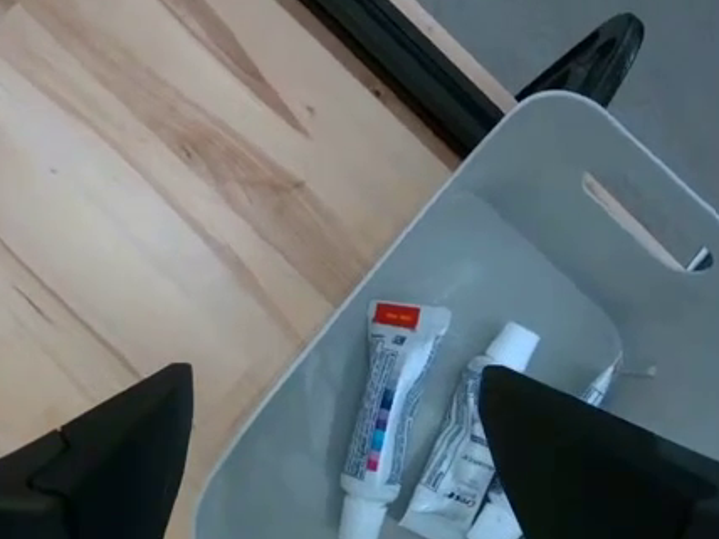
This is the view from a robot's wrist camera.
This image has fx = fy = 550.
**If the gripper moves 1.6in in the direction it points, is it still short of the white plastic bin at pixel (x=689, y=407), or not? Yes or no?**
yes

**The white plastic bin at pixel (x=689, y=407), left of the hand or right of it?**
To line up with the white plastic bin at pixel (x=689, y=407), the gripper must shift right.

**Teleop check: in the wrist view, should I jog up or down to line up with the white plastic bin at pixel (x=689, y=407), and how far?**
In the wrist view, the vertical jog that puts the tool tip in line with the white plastic bin at pixel (x=689, y=407) is 2.4in down.

